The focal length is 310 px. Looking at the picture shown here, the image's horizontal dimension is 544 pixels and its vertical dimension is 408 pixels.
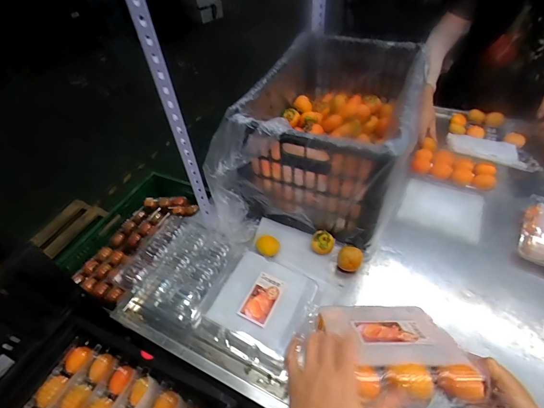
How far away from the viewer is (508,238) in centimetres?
72.3

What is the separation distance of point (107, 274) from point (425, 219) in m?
1.045

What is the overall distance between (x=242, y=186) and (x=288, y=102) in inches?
12.46

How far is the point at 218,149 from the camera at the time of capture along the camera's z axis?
657 millimetres

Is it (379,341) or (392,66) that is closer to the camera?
(379,341)

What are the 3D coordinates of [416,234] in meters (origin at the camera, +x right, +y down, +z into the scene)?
(0.349, 0.073, 0.751)

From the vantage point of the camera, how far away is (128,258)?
1155 millimetres

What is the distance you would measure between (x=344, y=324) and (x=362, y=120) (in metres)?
0.606

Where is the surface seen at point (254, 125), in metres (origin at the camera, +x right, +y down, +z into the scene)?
(-0.034, -0.152, 0.594)

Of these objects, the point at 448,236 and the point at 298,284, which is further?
the point at 448,236

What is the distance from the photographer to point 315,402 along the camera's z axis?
30.5cm

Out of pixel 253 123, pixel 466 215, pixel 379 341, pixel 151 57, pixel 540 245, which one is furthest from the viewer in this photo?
pixel 466 215

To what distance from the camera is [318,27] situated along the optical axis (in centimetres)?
108.2

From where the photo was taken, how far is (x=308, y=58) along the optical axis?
0.914 meters

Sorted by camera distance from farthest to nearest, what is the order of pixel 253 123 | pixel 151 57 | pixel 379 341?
pixel 253 123 > pixel 151 57 > pixel 379 341

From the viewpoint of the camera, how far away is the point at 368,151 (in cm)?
52.9

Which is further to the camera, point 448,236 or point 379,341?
point 448,236

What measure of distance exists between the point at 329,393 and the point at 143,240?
3.540 ft

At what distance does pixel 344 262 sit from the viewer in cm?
67.4

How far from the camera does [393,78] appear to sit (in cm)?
86.6

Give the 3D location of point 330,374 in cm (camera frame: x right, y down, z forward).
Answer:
(6.0, 17.6, 31.9)

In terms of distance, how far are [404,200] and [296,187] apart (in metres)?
0.311

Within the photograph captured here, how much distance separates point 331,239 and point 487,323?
356 mm
